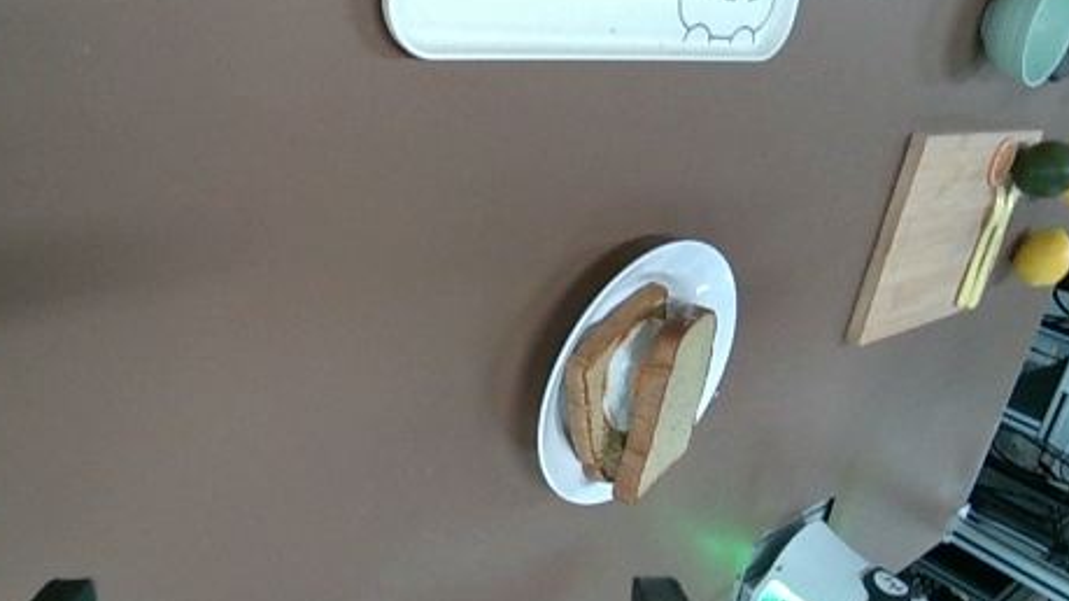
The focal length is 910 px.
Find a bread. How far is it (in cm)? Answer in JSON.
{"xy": [595, 436], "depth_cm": 67.8}
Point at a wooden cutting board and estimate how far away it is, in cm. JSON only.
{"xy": [942, 192], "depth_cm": 98.4}
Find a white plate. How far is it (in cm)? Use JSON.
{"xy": [688, 269], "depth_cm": 69.4}
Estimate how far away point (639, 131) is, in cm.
63.6
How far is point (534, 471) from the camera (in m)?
0.708
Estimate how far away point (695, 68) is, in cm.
65.2
